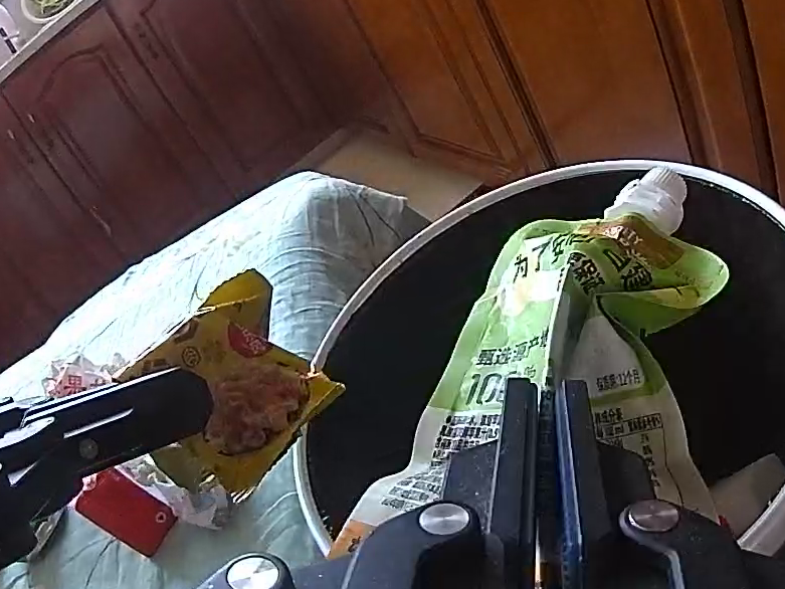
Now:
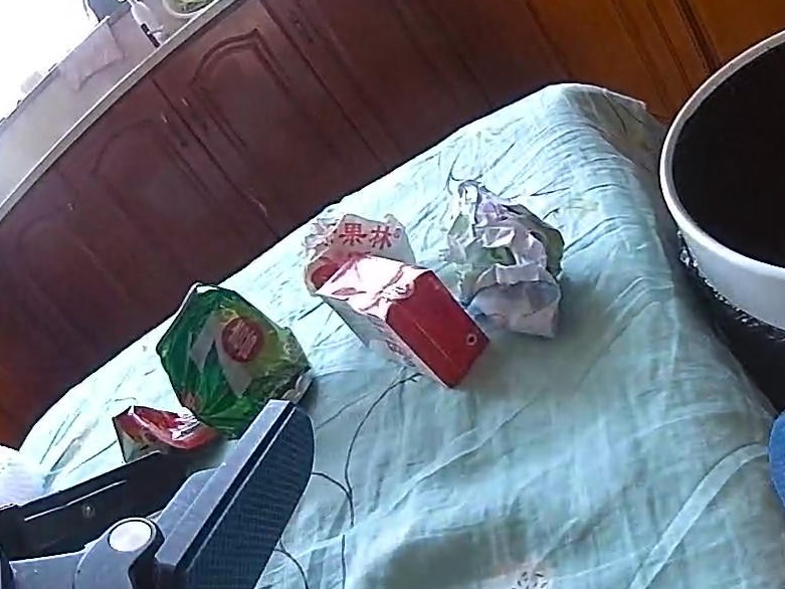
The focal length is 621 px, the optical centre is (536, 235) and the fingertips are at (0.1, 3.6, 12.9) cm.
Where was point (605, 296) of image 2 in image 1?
[260, 504]
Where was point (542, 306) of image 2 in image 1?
[203, 508]
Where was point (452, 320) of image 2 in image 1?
[138, 503]
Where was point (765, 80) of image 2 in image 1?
[461, 251]
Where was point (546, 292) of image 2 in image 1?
[205, 498]
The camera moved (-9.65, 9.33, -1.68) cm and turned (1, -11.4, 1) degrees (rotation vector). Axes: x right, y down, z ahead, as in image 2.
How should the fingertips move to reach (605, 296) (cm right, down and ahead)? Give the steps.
Same point in image 1: (260, 504)
Lens distortion: too large to triangulate
Depth by eye: about 25.8 cm
Right of the camera = (x - centre x) * depth / focal length = (605 - 536) * 25.8 / 621 = 2.9 cm
Down from the camera = (y - centre y) * depth / focal length = (296 - 235) * 25.8 / 621 = 2.5 cm
From the fingertips = (right, down, depth) - fingertips = (2.9, 2.5, 25.8) - (0.1, 3.6, 12.9) = (2.8, -1.1, 12.9) cm
Would the fingertips close on that exact spot? no
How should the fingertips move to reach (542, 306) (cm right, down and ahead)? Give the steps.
Same point in image 1: (203, 508)
Lens distortion: too large to triangulate
Depth by eye: about 25.6 cm
Right of the camera = (x - centre x) * depth / focal length = (542 - 536) * 25.6 / 621 = 0.2 cm
Down from the camera = (y - centre y) * depth / focal length = (306 - 235) * 25.6 / 621 = 2.9 cm
From the fingertips = (right, down, depth) - fingertips = (0.2, 2.9, 25.6) - (0.1, 3.6, 12.9) = (0.1, -0.7, 12.7) cm
Would the fingertips close on that exact spot? no
